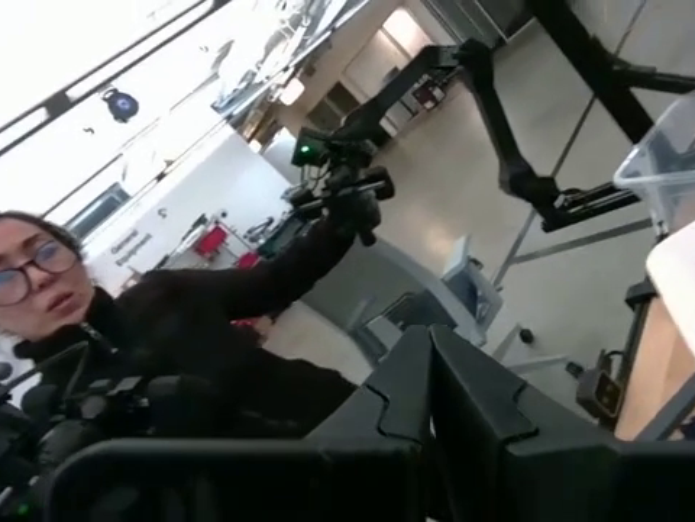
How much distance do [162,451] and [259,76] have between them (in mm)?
6106

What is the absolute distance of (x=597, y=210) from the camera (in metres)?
0.897

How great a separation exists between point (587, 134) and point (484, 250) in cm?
113.5

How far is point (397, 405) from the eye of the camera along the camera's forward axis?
67mm

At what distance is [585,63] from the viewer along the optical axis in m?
0.691

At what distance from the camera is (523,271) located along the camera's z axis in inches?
107.24

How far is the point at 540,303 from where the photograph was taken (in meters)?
2.372

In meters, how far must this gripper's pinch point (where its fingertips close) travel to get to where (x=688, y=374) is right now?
0.554

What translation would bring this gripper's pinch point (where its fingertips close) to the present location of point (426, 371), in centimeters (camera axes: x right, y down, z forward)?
(-0.4, 0.0, -2.8)

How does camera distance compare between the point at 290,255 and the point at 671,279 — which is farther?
the point at 290,255

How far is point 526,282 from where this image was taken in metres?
2.632

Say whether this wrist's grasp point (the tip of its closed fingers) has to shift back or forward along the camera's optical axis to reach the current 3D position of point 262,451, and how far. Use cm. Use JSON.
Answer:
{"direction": "back", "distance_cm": 7.2}

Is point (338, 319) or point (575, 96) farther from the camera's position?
point (575, 96)

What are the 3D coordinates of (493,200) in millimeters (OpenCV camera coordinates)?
(1243, -510, 3925)

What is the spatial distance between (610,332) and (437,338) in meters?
2.078

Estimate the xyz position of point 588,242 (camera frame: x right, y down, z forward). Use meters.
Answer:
(1.296, -0.097, 2.431)

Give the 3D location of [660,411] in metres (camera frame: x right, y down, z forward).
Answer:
(0.348, 0.167, 0.493)

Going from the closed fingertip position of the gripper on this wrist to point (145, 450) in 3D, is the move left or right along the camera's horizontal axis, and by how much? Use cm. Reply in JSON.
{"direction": "left", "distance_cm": 3.3}

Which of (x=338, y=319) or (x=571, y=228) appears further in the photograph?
(x=571, y=228)

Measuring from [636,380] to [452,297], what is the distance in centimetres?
110.2

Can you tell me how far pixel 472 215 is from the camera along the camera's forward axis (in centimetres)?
402.1

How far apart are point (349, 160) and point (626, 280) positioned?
1.728 metres

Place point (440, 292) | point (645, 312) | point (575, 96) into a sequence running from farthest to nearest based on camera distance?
point (575, 96) → point (440, 292) → point (645, 312)

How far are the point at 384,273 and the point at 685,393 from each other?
121.6cm

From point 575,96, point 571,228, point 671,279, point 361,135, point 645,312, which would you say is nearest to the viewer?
point 671,279

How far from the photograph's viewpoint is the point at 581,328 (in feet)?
6.564

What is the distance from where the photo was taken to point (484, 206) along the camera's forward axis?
3959 mm
